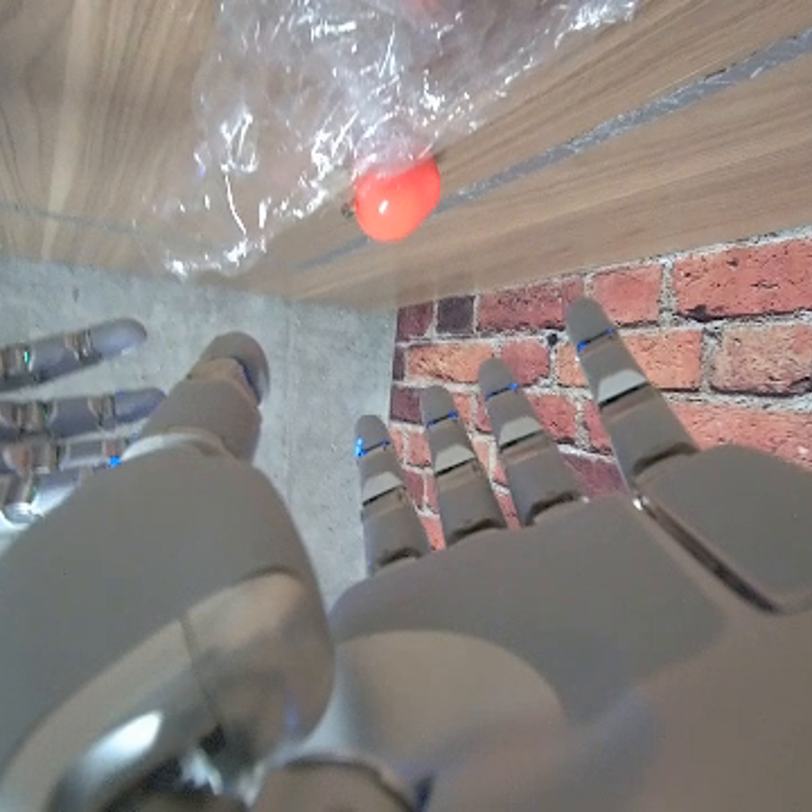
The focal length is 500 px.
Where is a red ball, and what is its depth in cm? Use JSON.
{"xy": [398, 199], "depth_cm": 30.0}
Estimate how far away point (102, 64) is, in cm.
25.5
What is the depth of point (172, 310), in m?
0.763
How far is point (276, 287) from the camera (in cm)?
78.5
